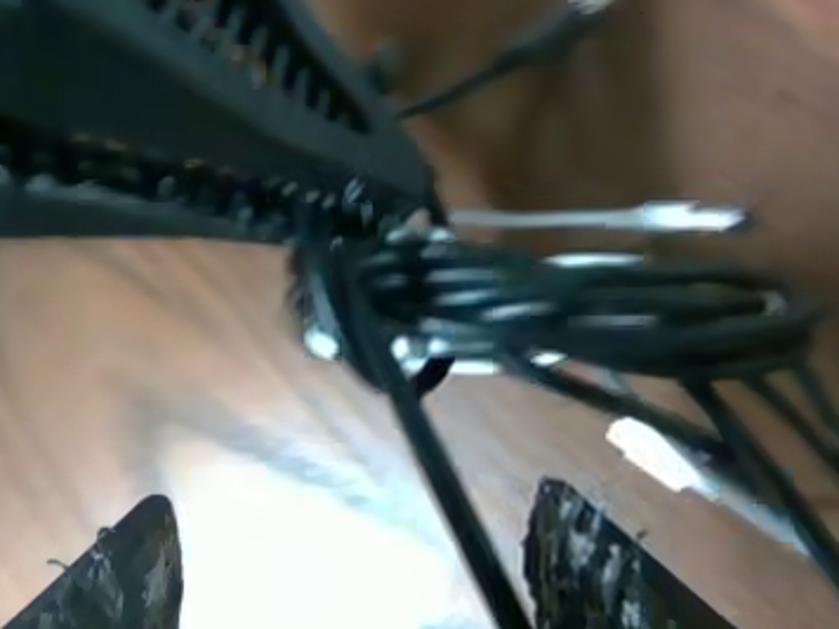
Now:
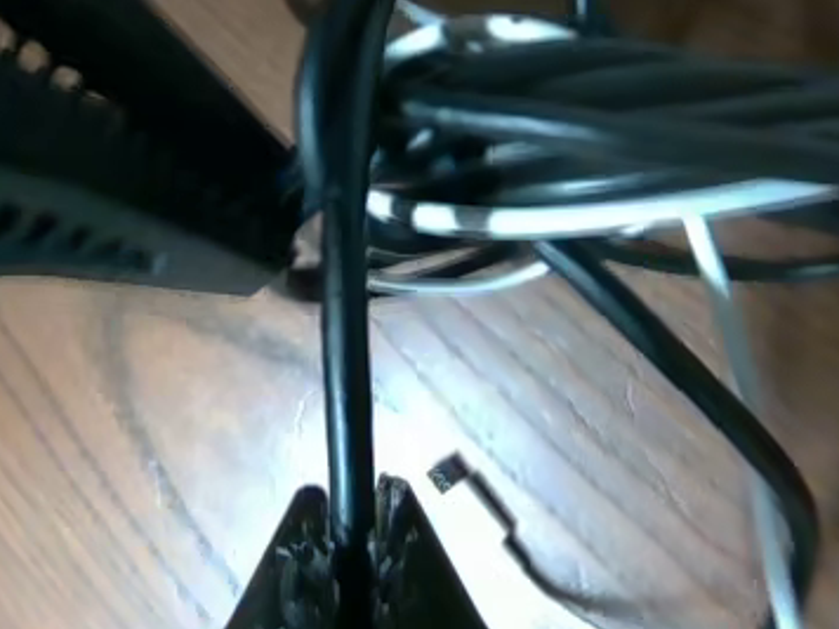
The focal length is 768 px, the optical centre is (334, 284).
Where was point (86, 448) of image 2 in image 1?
hidden
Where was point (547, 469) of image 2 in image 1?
hidden
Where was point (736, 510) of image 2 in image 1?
out of view
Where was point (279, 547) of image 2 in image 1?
on the gripper
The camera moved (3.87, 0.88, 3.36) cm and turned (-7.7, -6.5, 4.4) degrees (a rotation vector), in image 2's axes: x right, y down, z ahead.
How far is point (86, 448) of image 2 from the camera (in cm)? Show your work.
Match in image 1: hidden, so can't triangulate
Estimated depth ≈ 24.8 cm
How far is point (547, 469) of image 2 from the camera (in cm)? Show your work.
Match in image 1: hidden, so can't triangulate
Estimated depth ≈ 18.0 cm
